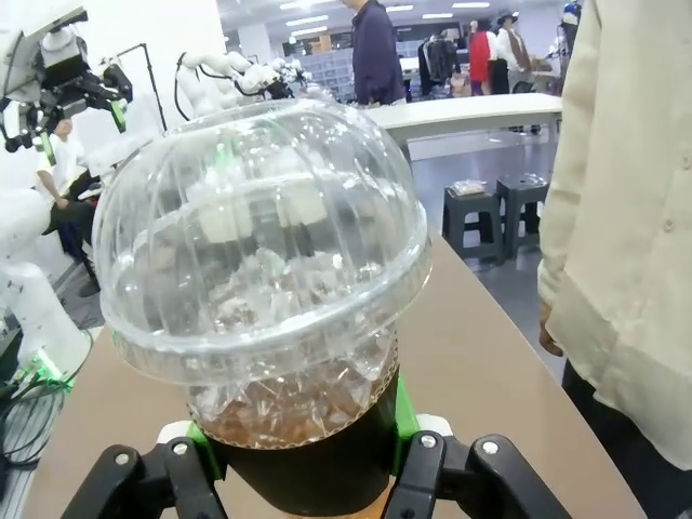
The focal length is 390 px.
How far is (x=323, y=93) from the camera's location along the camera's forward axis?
7.327ft

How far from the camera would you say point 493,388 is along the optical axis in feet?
1.149

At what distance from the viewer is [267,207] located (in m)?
0.079

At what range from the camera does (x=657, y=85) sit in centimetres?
23.4

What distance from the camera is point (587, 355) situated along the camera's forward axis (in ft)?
1.241

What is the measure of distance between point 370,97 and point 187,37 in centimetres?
147.5

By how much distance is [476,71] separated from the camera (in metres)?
4.857

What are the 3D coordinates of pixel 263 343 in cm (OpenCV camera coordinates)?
(-1.6, 1.4, 7.3)

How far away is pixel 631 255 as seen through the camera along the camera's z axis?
30.2cm

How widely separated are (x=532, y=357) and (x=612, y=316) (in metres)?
0.096

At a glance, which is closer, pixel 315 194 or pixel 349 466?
pixel 315 194

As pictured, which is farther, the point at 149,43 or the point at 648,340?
the point at 149,43

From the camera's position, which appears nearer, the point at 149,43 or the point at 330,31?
the point at 149,43

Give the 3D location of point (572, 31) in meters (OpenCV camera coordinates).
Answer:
(2.211, -2.319, 2.859)

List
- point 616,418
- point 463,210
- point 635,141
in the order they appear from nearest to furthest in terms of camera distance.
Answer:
point 635,141 → point 616,418 → point 463,210

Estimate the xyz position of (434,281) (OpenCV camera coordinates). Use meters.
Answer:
(0.121, 0.017, 0.528)

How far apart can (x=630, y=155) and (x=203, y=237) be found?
14.60 inches

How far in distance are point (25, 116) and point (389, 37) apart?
2387 millimetres

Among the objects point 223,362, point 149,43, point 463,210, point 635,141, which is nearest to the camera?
point 223,362

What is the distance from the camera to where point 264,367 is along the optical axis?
0.244 feet

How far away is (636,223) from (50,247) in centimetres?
399.1

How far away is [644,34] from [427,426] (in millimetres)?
375

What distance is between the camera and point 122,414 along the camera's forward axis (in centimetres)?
39.7
